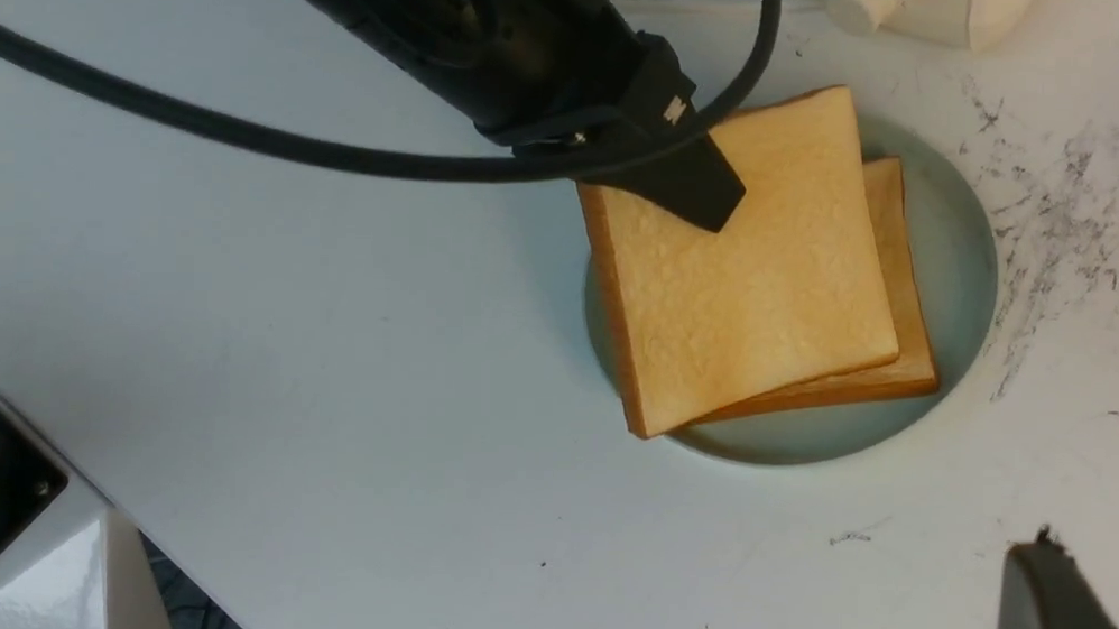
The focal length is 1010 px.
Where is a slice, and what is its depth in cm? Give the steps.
Location: (746, 306)
Opposite edges: (604, 303), (871, 223)
Size in pixels = √((871 - 604)² + (303 - 223)²) = 279 px
Actual size ≈ 12.2 cm
Depth = focal length × actual size / size in pixels = 1010 × 12.2 / 279 = 44.2 cm
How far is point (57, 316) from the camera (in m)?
0.55
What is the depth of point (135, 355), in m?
0.53
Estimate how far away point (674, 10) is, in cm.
56.9
